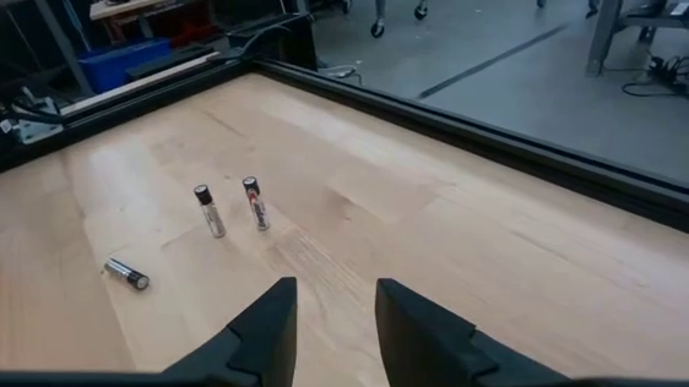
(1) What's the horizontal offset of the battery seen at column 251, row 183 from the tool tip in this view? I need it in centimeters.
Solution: Something like 4.6 centimeters to the left.
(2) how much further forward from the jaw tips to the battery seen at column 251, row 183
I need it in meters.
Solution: Estimated 0.175 meters.
